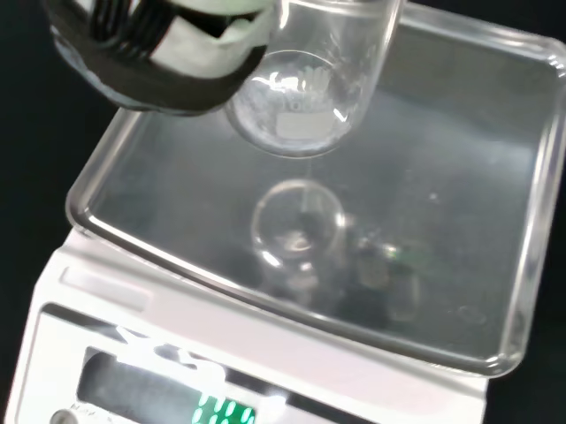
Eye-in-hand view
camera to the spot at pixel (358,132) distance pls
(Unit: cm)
Approximately 24.0 centimetres.
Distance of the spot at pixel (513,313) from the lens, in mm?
I'd say 203 millimetres.
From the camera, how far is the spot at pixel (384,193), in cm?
I'd estimate 22.8 centimetres.
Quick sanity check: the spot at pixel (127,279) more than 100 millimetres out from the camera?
Yes.
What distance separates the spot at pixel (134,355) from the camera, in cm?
22.5 centimetres, roughly.
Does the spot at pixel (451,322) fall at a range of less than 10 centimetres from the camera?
No.
